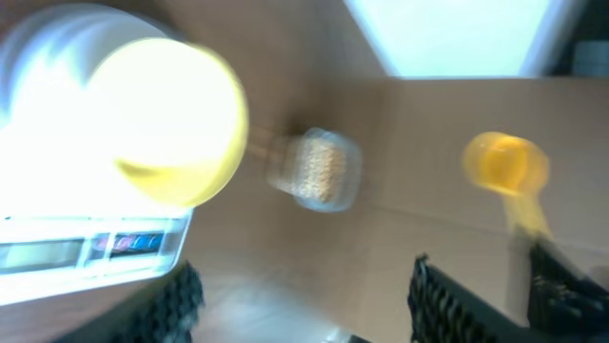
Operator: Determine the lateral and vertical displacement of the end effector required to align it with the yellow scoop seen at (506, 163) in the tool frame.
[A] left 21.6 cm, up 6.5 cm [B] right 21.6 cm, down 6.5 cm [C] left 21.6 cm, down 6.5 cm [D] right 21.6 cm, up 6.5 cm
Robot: [B] right 21.6 cm, down 6.5 cm
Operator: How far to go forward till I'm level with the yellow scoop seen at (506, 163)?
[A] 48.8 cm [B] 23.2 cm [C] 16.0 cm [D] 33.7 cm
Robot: [B] 23.2 cm
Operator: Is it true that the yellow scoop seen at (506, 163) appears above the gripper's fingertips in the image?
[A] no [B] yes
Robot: [B] yes
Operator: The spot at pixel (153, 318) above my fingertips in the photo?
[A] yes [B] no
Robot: [B] no
